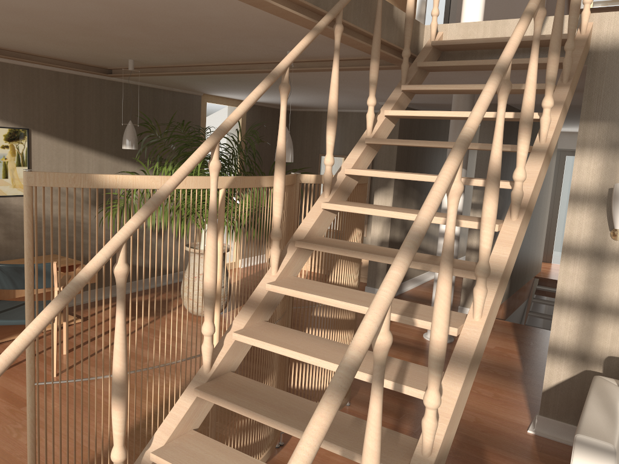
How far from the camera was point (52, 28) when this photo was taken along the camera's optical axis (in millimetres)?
3639

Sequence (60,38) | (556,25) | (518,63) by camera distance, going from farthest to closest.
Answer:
(60,38) > (518,63) > (556,25)

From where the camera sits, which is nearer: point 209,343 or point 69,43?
point 209,343

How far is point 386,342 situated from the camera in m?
1.22

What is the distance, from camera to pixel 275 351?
2.09 m

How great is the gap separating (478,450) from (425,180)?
185 centimetres

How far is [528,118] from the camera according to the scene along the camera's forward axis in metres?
2.18

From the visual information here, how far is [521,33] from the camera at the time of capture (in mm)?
1880

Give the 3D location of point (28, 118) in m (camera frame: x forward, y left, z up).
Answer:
(5.00, 2.63, 1.06)

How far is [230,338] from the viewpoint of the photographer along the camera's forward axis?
7.36ft

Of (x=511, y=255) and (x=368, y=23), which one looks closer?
(x=511, y=255)

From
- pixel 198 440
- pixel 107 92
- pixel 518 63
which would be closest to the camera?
pixel 198 440

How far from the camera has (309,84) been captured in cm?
518

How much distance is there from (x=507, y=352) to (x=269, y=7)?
13.2ft

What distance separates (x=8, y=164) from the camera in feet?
16.1

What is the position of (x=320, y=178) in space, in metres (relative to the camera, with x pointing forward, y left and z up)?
(3.06, -0.06, 0.30)

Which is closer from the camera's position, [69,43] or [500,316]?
[69,43]

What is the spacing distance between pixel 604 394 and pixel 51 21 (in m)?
3.95

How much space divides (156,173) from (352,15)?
9.99 ft

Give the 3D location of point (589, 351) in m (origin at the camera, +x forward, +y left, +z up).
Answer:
(3.40, -1.77, -0.76)

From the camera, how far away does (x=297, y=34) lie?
330 cm

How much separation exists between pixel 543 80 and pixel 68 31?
3407 millimetres

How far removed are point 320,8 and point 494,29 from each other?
4.81ft
